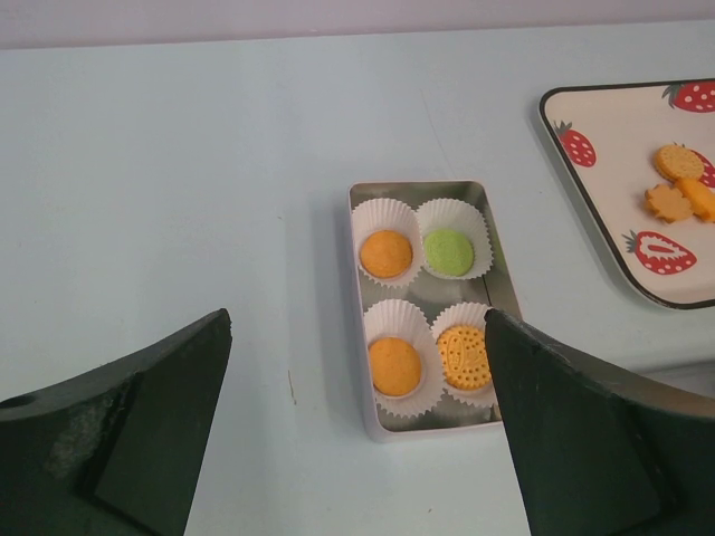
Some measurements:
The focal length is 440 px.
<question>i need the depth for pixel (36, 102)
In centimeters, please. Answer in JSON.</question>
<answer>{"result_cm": 40.5}</answer>
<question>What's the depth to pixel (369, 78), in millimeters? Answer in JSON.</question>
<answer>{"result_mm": 469}</answer>
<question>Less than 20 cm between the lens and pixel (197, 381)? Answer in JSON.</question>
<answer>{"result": true}</answer>
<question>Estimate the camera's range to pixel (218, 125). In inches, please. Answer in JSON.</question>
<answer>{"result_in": 16.4}</answer>
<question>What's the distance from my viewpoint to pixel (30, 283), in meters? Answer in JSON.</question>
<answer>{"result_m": 0.327}</answer>
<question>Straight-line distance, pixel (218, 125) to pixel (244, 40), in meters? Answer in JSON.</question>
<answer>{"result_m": 0.126}</answer>
